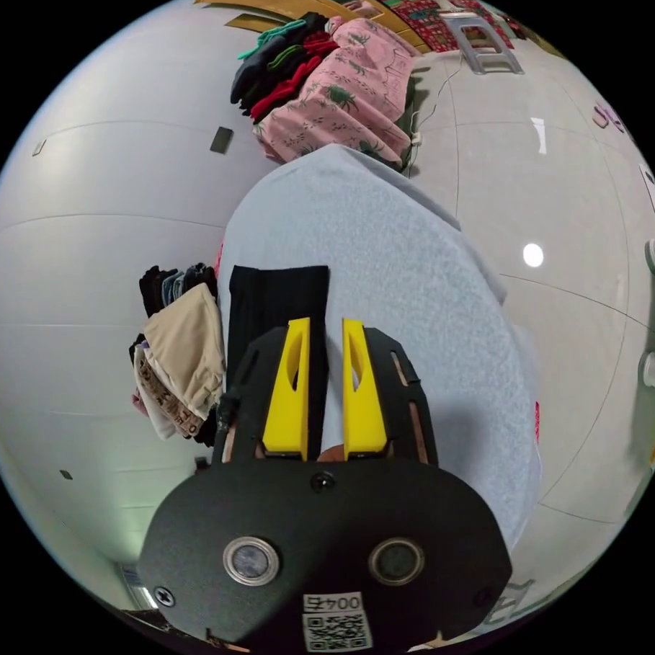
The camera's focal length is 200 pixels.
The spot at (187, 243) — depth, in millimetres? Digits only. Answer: 1226
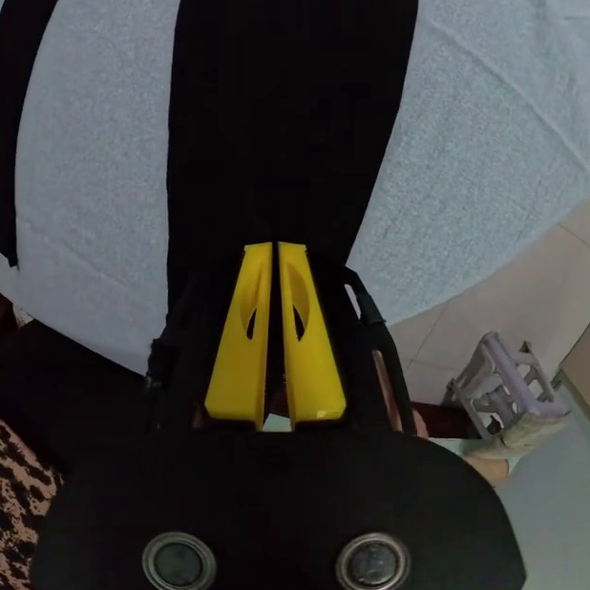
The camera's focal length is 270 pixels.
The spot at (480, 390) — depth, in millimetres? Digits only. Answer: 1561
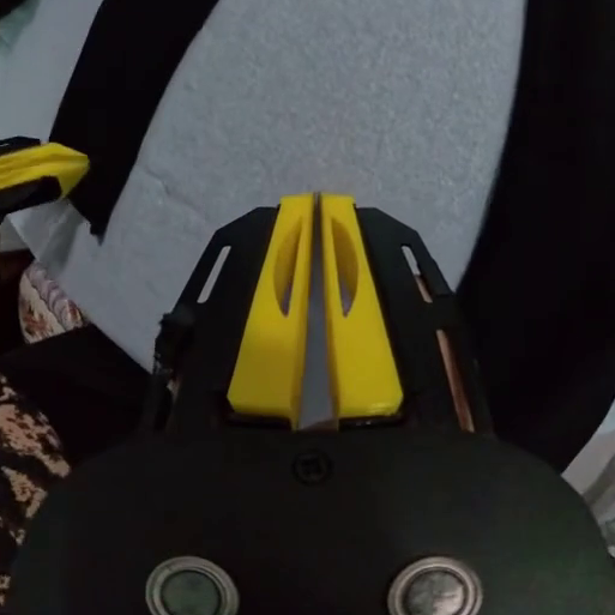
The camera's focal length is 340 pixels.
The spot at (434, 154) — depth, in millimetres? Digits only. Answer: 215
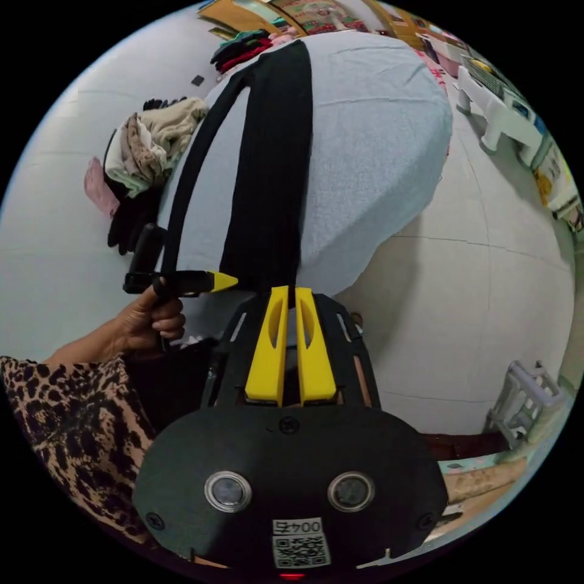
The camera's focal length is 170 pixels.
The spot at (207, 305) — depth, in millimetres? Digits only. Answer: 432
